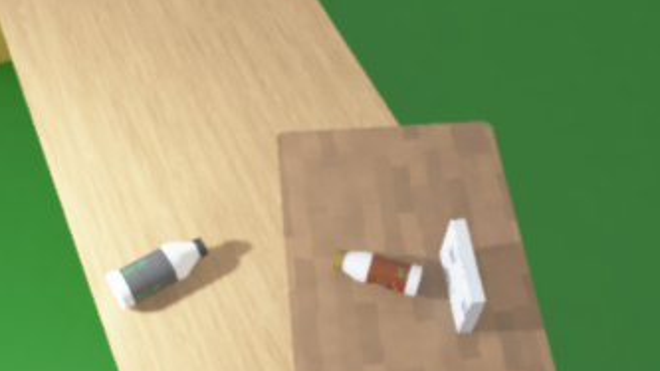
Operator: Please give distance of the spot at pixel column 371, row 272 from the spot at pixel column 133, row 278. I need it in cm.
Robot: Approximately 33 cm
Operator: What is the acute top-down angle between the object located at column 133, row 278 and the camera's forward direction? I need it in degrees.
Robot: Approximately 51 deg
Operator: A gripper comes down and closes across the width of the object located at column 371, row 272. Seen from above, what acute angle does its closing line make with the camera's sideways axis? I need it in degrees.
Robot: Approximately 77 deg
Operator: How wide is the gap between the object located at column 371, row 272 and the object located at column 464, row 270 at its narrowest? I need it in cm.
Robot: Approximately 4 cm
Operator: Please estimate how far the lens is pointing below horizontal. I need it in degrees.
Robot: Approximately 54 deg
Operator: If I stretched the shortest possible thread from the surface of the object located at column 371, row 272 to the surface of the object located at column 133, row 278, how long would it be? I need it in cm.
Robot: Approximately 18 cm
